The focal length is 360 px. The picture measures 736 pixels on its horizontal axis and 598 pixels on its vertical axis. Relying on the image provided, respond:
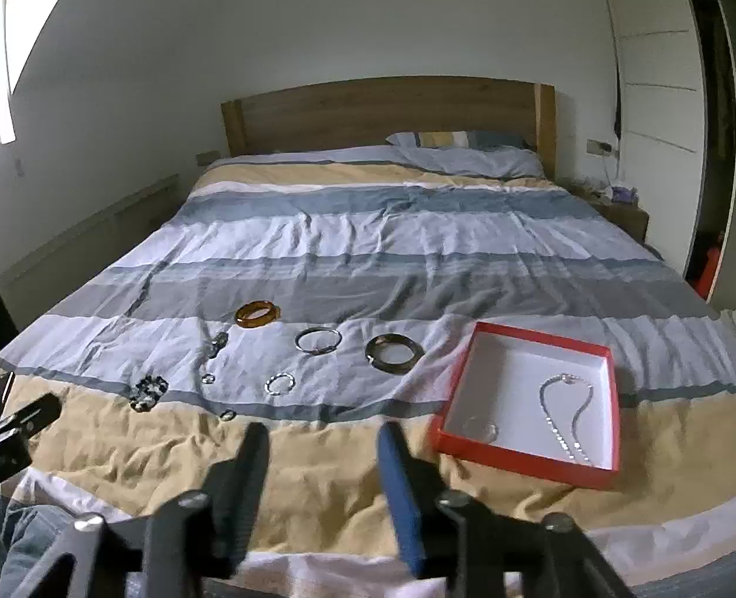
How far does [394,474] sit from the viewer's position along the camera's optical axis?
0.09 metres

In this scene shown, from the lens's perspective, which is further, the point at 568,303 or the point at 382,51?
the point at 382,51

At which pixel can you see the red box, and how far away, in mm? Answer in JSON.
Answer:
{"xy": [526, 463], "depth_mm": 308}

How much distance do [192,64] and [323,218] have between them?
162.8cm

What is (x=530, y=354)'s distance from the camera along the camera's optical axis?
47.5cm

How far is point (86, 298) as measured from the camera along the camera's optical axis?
718mm

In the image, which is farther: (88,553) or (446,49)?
(446,49)

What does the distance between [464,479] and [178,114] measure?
2.40 metres

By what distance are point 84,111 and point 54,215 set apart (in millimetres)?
567

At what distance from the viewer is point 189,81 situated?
1.72 m

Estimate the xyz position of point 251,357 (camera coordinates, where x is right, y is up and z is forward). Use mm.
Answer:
(-172, -85, 505)

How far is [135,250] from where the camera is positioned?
0.98 m

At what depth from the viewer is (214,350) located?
1.721ft

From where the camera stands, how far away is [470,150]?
1.59m

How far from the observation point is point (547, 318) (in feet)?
1.77

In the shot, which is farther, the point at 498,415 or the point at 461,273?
the point at 461,273

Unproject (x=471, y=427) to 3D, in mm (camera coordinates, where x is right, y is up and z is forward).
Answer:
(122, -143, 381)

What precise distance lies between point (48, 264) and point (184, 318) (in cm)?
115.2
